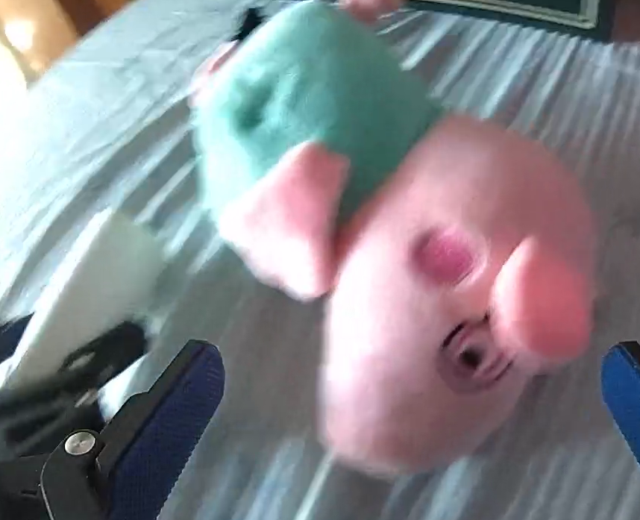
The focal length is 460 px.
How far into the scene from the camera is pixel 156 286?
0.252 meters

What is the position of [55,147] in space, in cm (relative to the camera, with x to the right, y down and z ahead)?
(-25.9, -9.6, 38.0)

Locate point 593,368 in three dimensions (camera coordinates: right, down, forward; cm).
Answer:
(10.7, 4.7, 15.7)

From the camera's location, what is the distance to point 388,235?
0.133 meters

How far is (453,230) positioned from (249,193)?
0.236ft

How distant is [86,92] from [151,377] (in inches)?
13.13

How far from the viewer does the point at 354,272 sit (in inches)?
5.36

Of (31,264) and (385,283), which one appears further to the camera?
(31,264)

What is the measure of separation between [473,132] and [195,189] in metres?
0.187

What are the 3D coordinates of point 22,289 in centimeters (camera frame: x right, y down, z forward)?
(-23.0, 2.9, 29.9)

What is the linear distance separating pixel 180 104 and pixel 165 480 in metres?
0.305

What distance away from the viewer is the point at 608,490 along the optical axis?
13.3 cm

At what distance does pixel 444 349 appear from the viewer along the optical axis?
119 millimetres

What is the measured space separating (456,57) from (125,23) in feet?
1.398

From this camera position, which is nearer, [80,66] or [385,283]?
[385,283]

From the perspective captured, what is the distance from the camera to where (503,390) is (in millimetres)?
127

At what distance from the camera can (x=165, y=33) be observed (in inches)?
16.32

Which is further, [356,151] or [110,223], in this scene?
[110,223]

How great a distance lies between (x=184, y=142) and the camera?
304mm

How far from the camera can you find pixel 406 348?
121 mm

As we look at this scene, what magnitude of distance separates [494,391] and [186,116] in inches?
11.21

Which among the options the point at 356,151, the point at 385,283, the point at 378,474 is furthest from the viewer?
the point at 378,474

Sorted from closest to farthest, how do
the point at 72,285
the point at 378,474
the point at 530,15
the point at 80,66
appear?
the point at 378,474 → the point at 72,285 → the point at 530,15 → the point at 80,66
